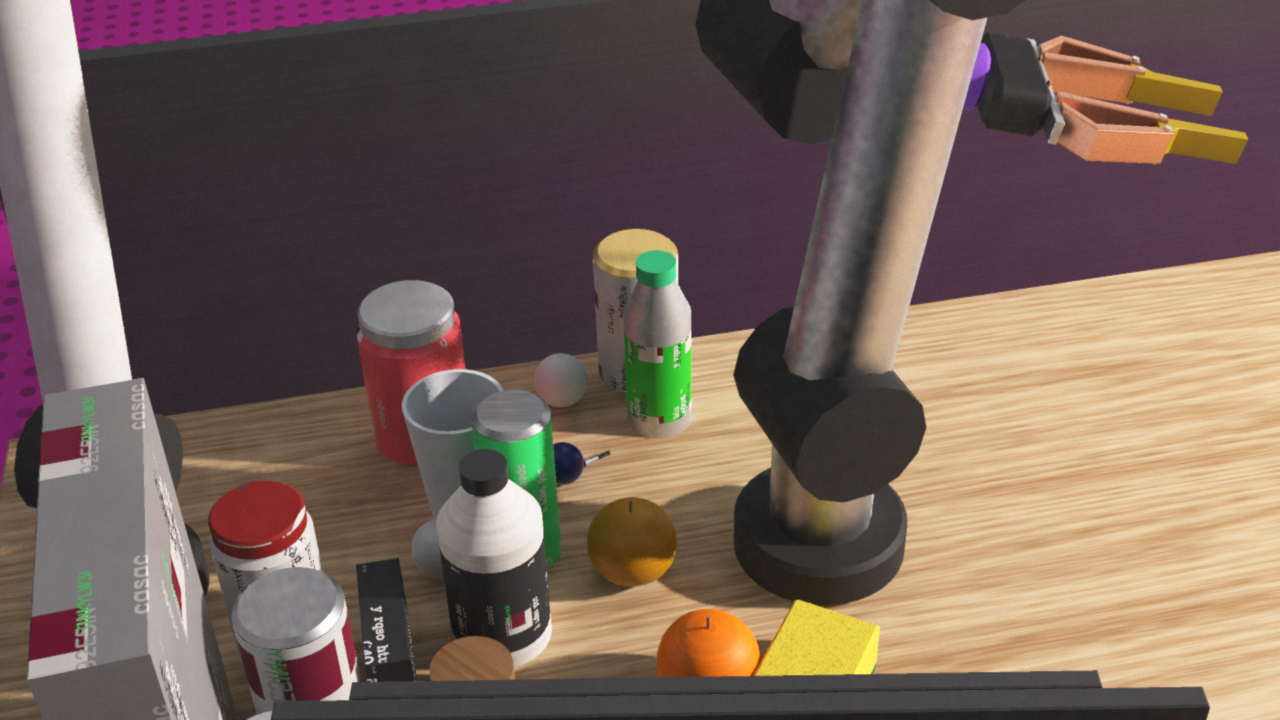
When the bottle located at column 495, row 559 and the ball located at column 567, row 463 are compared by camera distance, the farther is the ball.
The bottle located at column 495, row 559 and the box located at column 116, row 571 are 28.6 centimetres apart.
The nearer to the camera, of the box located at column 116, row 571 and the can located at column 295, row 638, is the box.
